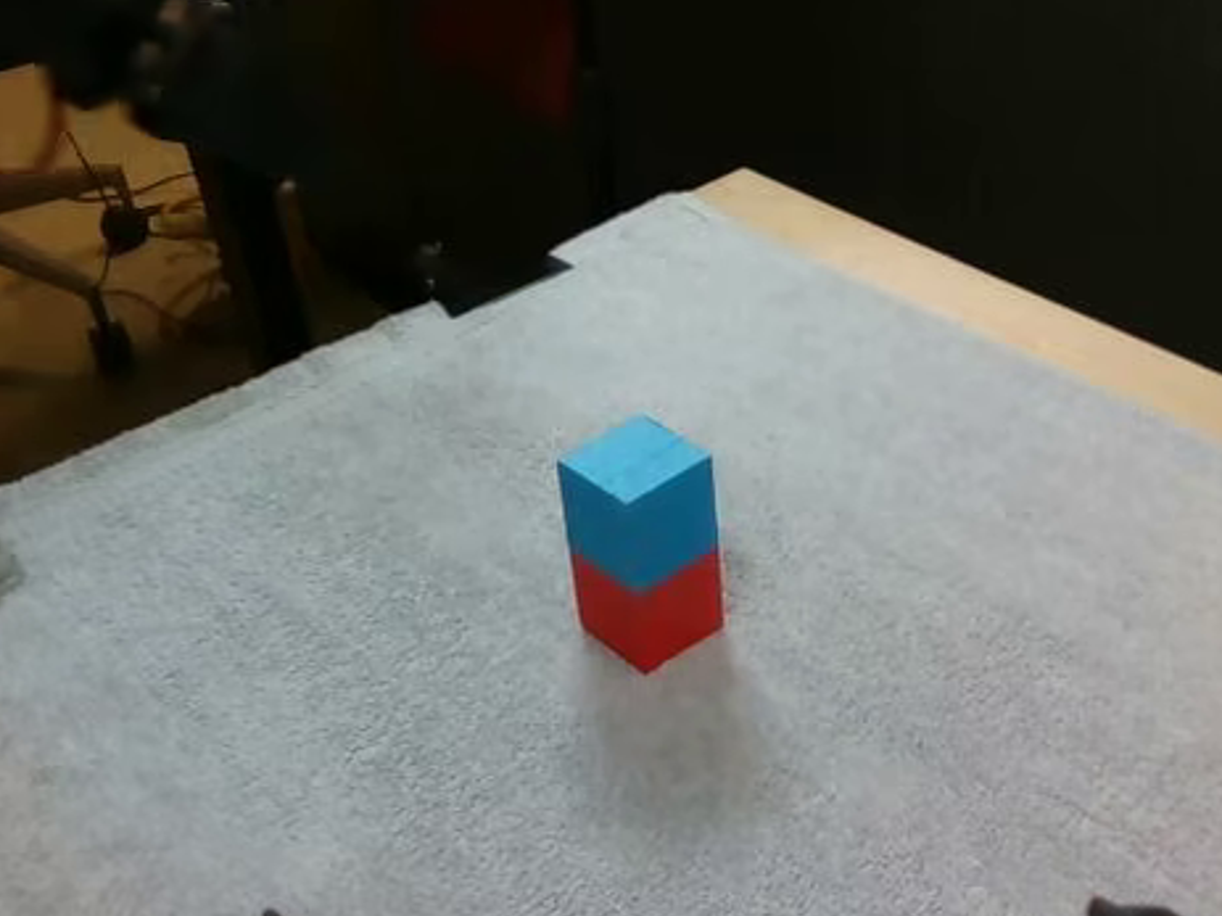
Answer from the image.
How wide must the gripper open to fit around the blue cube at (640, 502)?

The blue cube at (640, 502): about 61 millimetres.

